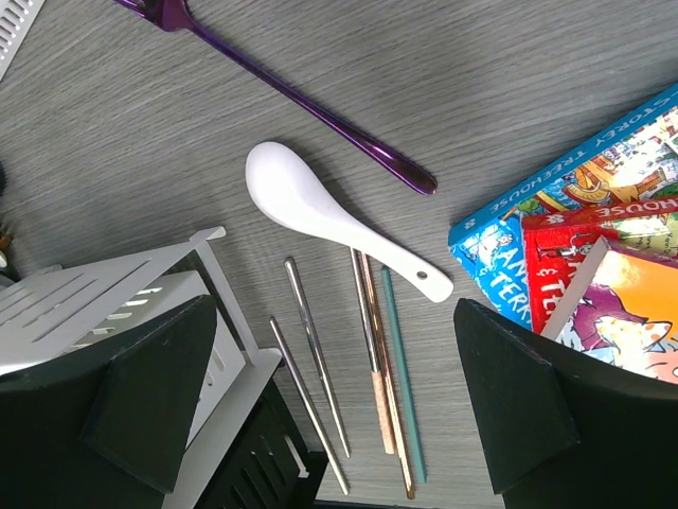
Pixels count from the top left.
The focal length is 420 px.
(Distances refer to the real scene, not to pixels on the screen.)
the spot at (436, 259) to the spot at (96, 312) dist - 17.5 cm
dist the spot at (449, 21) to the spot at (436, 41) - 0.9 cm
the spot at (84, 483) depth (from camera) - 7.6 cm
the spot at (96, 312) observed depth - 19.3 cm
